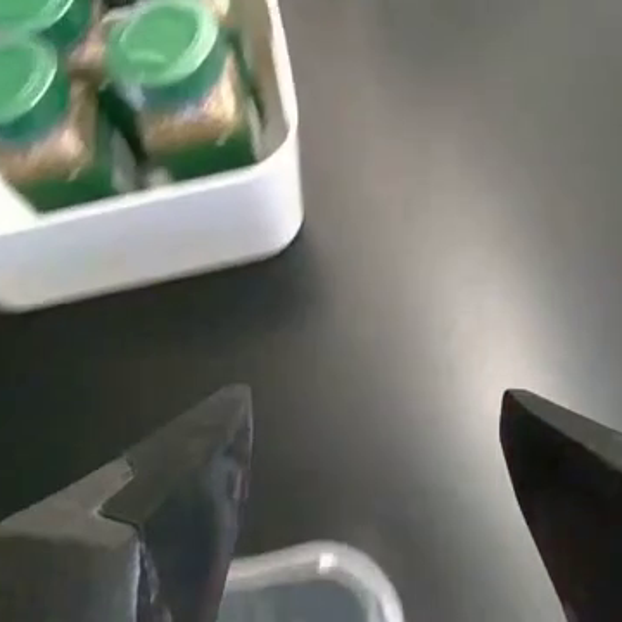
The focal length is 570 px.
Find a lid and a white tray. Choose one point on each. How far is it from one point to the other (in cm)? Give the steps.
Lid: pixel (6, 85), depth ~ 21.2 cm
White tray: pixel (21, 260), depth ~ 25.3 cm
Gap in the image plane ~ 6.5 cm
Depth gap = 25.3 - 21.2 = 4.1 cm
Distance = sqrt(gap in the image plane**2 + depth gap**2) = sqrt(6.5**2 + 4.1**2) = 7.7 cm
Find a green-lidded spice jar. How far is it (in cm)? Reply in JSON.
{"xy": [61, 154], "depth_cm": 22.7}
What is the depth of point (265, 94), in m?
0.266
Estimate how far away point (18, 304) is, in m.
0.302
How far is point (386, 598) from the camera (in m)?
0.238
